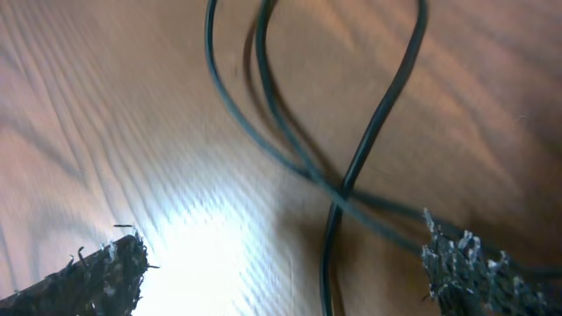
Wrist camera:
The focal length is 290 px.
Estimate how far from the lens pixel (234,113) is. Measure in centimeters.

I'd say 17.3cm.

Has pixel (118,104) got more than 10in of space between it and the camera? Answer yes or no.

no

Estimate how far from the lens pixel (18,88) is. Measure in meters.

The depth is 0.218m.

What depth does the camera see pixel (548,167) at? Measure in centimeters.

Estimated at 13.2cm.

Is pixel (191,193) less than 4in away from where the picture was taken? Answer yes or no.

no

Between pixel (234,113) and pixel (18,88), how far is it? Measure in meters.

It's about 0.183m.

